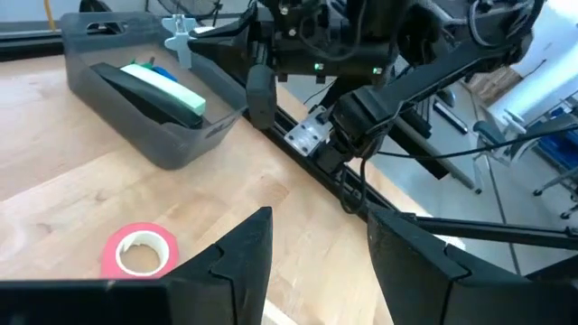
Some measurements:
> With depth held fixed, what translation aligns the gripper with the green-and-black stapler at x=159, y=90? A rough figure will do.
7 in left / 1 in up
> How far ahead, along the approach direction, is the green-and-black stapler at x=159, y=90 from the gripper fingers? A rough figure will do.
10 in
> To point the jaws dead-on at the red tape roll at x=140, y=251, how much should they move horizontally and vertically in the end effector's frame? A rough figure will do.
6 in left / 4 in down
> Left or right of the gripper: the dark bin at x=172, y=148?
Left
